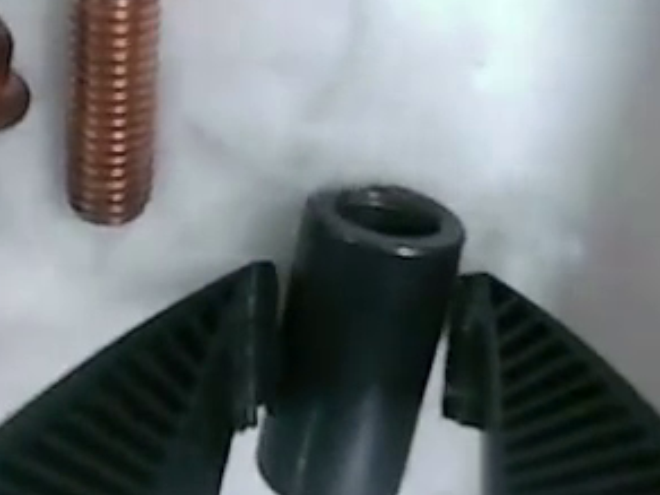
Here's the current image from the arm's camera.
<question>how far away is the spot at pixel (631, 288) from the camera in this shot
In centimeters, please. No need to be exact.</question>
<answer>13</answer>
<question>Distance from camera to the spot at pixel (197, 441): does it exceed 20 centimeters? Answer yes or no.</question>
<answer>no</answer>
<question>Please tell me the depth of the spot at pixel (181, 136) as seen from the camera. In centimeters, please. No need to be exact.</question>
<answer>12</answer>
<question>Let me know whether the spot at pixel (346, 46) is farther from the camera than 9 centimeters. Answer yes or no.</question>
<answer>yes</answer>
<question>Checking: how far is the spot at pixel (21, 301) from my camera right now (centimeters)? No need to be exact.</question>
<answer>13</answer>
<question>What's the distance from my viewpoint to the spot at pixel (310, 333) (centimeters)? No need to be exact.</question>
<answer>12</answer>
